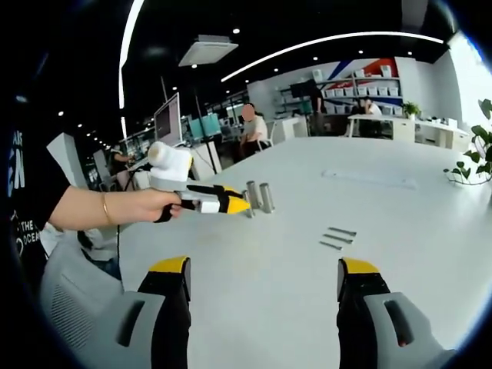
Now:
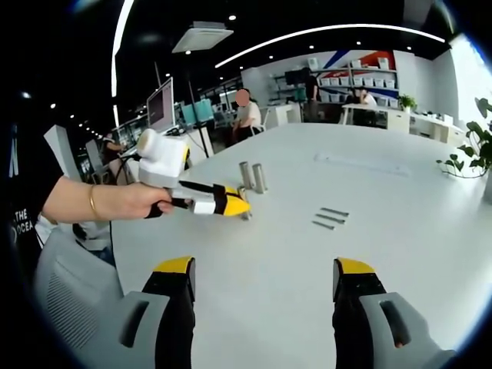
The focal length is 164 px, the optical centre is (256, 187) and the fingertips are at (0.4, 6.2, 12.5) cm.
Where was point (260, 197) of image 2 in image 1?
[267, 216]
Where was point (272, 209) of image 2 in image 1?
[279, 228]
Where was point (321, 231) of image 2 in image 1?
[329, 251]
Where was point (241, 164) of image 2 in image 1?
[248, 184]
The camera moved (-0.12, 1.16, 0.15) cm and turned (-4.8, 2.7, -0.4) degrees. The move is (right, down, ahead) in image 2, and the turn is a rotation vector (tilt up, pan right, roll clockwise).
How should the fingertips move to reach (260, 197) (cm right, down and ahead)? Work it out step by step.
In image 1: (267, 216)
Lens distortion: small
With the camera's turn undone = (267, 216) rotated by (4.8, -2.7, 0.4) degrees = (259, 202)
Shift in y = 202 - 197 = 5 px, too small to triangulate
Depth ≈ 34.9 cm
Right of the camera = (x - centre x) · depth / focal length = (260 - 256) · 34.9 / 164 = 0.9 cm
Down from the camera = (y - centre y) · depth / focal length = (197 - 187) · 34.9 / 164 = 2.1 cm
From the fingertips = (right, down, depth) - fingertips = (0.9, 2.1, 34.9) - (0.4, 6.2, 12.5) = (0.5, -4.1, 22.4) cm
Between the fingers? no
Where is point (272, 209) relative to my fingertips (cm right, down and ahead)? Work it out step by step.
In image 1: (279, 228)
Lens distortion: small
With the camera's turn undone = (279, 228) rotated by (4.8, -2.7, 0.4) degrees = (271, 214)
Shift in y = 214 - 209 = 5 px, too small to triangulate
Depth ≈ 30.5 cm
Right of the camera = (x - centre x) · depth / focal length = (272 - 256) · 30.5 / 164 = 3.0 cm
Down from the camera = (y - centre y) · depth / focal length = (209 - 187) · 30.5 / 164 = 4.1 cm
From the fingertips = (right, down, depth) - fingertips = (3.0, 4.1, 30.5) - (0.4, 6.2, 12.5) = (2.6, -2.1, 18.0) cm
Between the fingers? no
